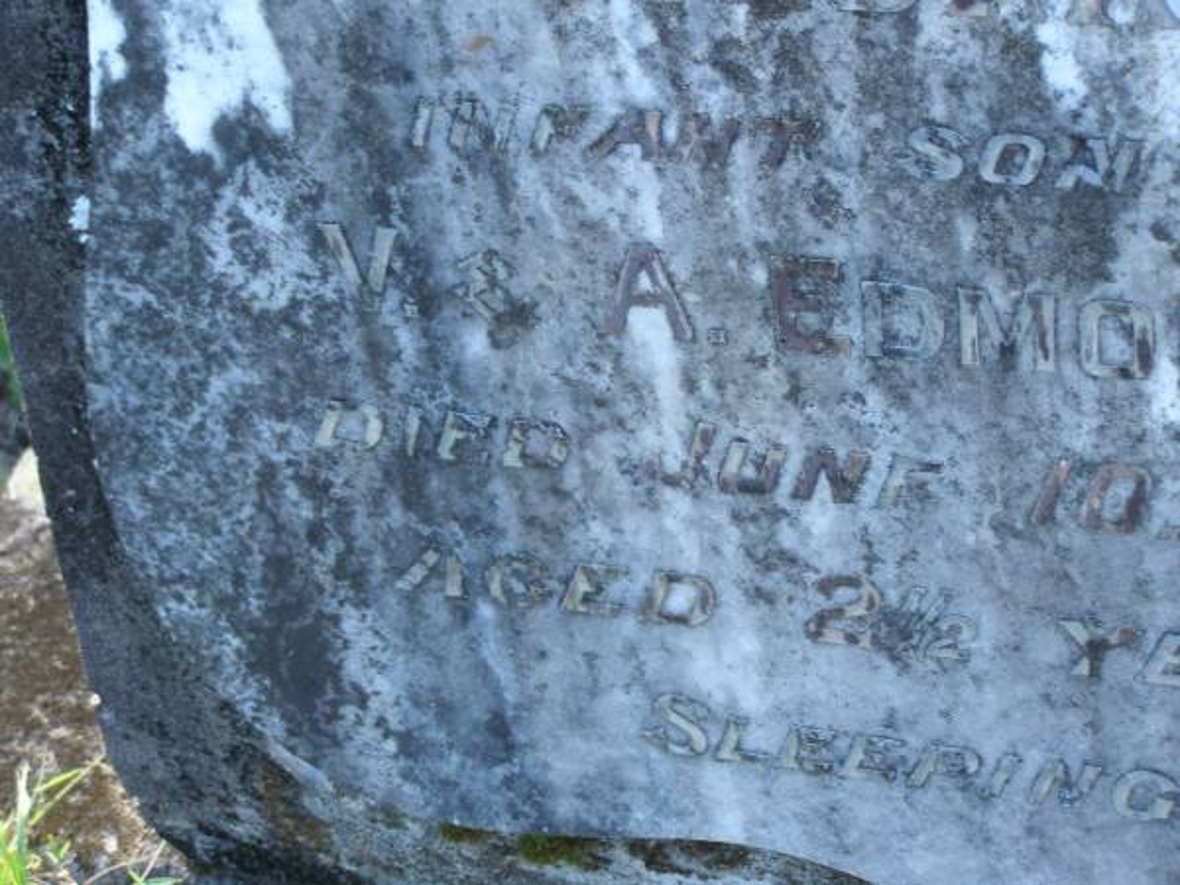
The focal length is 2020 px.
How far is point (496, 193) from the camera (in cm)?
53.4
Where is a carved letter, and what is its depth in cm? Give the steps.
Location: (648, 292)
Opposite edges: (628, 250), (677, 339)
Size in the image = √((677 - 628)² + (339 - 250)²) = 102 px
Actual size ≈ 2.7 cm
Depth = focal length × actual size / size in the image = 2020 × 2.7 / 102 = 53.5 cm
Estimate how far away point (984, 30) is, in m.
0.50
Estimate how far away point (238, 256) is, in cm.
54.7
